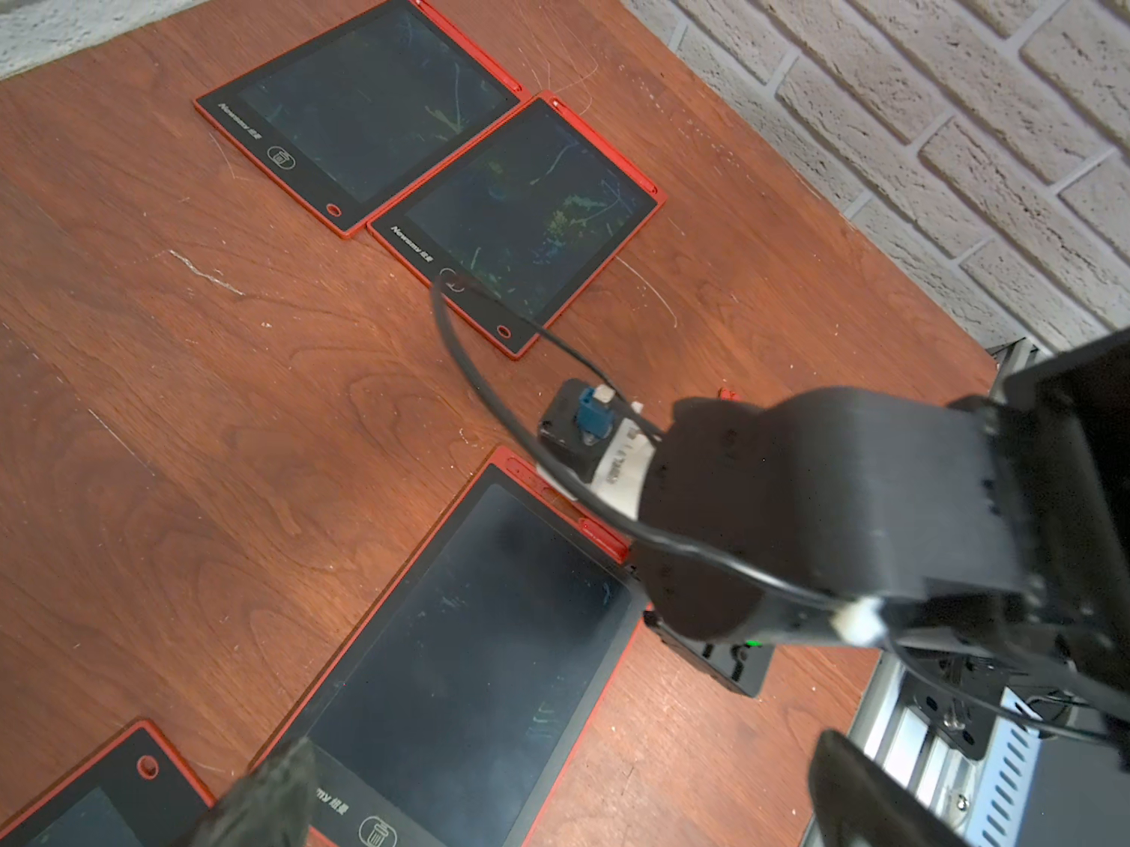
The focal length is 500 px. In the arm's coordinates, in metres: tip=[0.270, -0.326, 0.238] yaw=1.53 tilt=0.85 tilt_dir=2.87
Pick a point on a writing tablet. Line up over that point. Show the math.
Writing tablet: pixel (346, 117)
Spot straight below the gripper: (475, 689)
Error right in the image ≈ -0.122 m
Error up in the image ≈ 0.381 m
Image right, in the arm's axes = (cos(yaw), sin(yaw)) = (cos(1.53), sin(1.53)) = (0.041, 0.999)
Image up, in the arm's axes = (-sin(yaw), cos(yaw)) = (-0.999, 0.041)
Move = error right * image right + error up * image up = -0.122 * (0.041, 0.999) + 0.381 * (-0.999, 0.041) = (-0.386, -0.106) m
Goal = tip + move = (0.270, -0.326) + (-0.386, -0.106) = (-0.116, -0.432) m
Length of the move = sqrt((-0.386)^2 + (-0.106)^2) = 0.400 m
Lined up already (within 0.02 m)? 0.400 >= 0.02, so no
